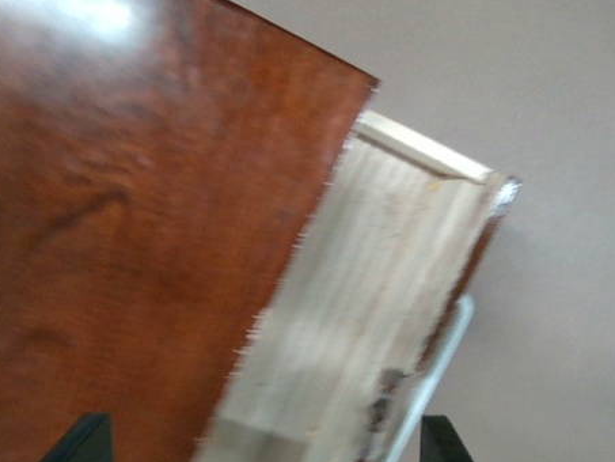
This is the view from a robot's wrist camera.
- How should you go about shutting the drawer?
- Push its front panel gently and straight inward until it is flush with the cabinet.
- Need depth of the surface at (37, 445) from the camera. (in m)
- 0.298 meters
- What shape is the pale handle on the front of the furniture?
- It is a long, slim bar that curves at its visible end.
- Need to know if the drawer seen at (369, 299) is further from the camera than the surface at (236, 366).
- Yep
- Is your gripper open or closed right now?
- Open, fingers wide apart.
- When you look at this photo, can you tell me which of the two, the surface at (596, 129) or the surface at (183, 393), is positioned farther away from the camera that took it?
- The surface at (596, 129)
